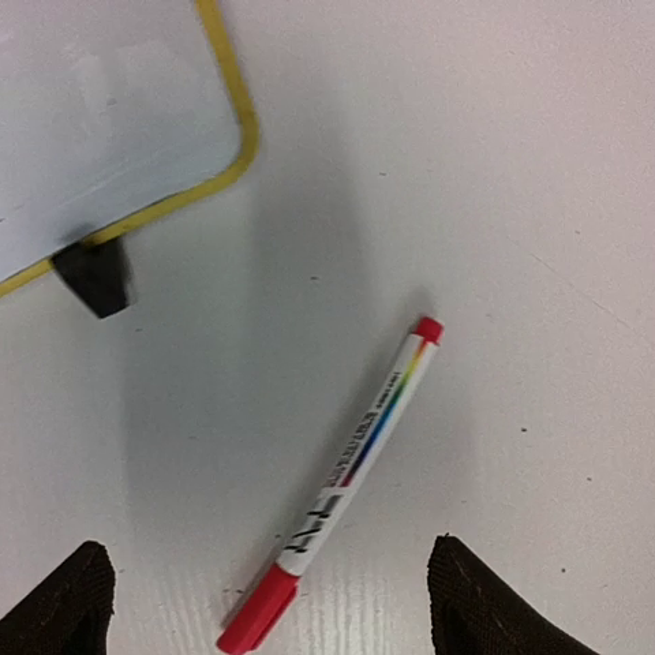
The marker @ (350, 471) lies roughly 69 millimetres from the fingertips.
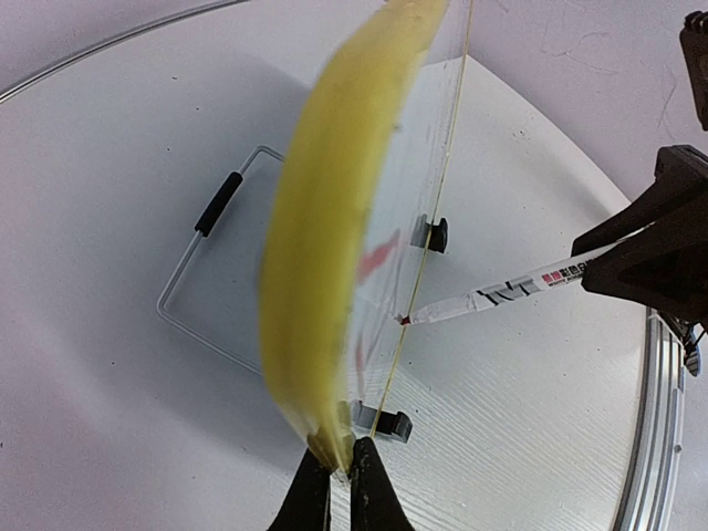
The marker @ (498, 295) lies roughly 94 millimetres from the fingertips.
